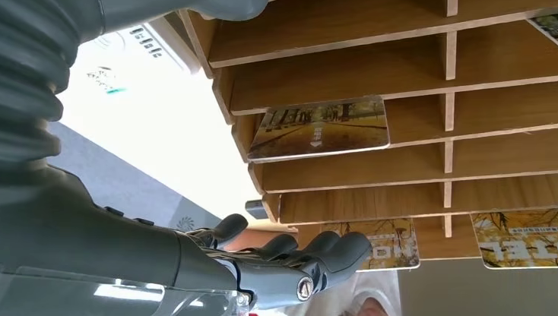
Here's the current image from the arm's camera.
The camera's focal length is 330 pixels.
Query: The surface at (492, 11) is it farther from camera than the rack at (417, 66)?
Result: No.
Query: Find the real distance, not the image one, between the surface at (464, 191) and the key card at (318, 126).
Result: 100 mm.
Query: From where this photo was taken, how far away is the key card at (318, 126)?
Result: 131 mm.
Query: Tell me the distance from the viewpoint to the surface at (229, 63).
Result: 143 mm.
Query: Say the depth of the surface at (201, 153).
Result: 374 mm.
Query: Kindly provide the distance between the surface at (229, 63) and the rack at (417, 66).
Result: 80 mm.
